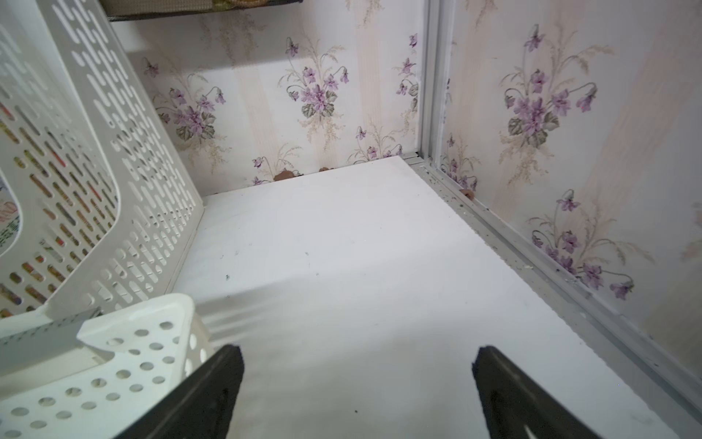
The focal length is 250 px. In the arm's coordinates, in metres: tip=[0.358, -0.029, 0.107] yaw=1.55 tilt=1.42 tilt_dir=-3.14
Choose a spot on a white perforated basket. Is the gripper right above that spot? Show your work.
White perforated basket: pixel (114, 361)
Where the gripper would land: below the picture
Gap right in the picture ≈ -0.171 m
Gap up in the picture ≈ 0.033 m
Picture right, in the arm's axes = (cos(yaw), sin(yaw)) = (cos(1.55), sin(1.55)) = (0.021, 1.000)
Picture up, in the arm's axes = (-sin(yaw), cos(yaw)) = (-1.000, 0.021)
Move = gap right × picture right + gap up × picture up = -0.171 × (0.021, 1.000) + 0.033 × (-1.000, 0.021) = (-0.037, -0.170) m
Target = tip + move = (0.358, -0.029) + (-0.037, -0.170) = (0.321, -0.199) m
Length of the move = √((-0.037)² + (-0.170)²) = 0.174 m
Lined up (within 0.02 m)? 0.174 ≥ 0.02, so no
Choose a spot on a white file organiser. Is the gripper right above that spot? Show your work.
White file organiser: pixel (125, 152)
Where the gripper would land: below the picture
Gap right in the picture ≈ -0.235 m
Gap up in the picture ≈ 0.189 m
Picture right, in the arm's axes = (cos(yaw), sin(yaw)) = (cos(1.55), sin(1.55)) = (0.021, 1.000)
Picture up, in the arm's axes = (-sin(yaw), cos(yaw)) = (-1.000, 0.021)
Move = gap right × picture right + gap up × picture up = -0.235 × (0.021, 1.000) + 0.189 × (-1.000, 0.021) = (-0.194, -0.231) m
Target = tip + move = (0.358, -0.029) + (-0.194, -0.231) = (0.164, -0.260) m
Length of the move = √((-0.194)² + (-0.231)²) = 0.302 m
Lined up (within 0.02 m)? 0.302 ≥ 0.02, so no
